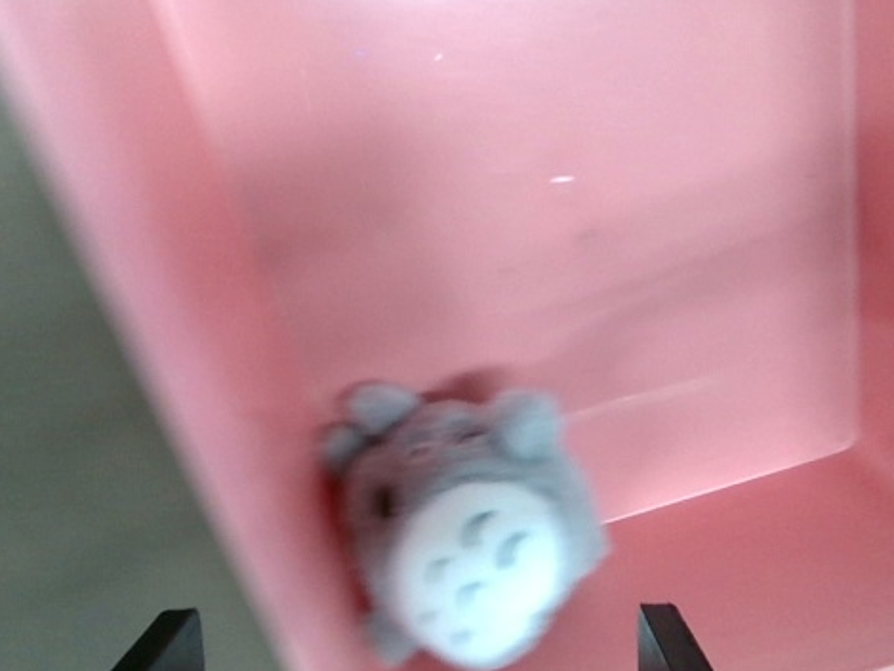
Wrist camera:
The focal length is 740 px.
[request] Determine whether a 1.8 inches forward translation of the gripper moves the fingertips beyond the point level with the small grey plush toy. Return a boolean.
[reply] False
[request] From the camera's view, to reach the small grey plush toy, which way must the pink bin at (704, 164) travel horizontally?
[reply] Left
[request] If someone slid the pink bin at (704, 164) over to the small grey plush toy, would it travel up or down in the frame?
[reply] Down
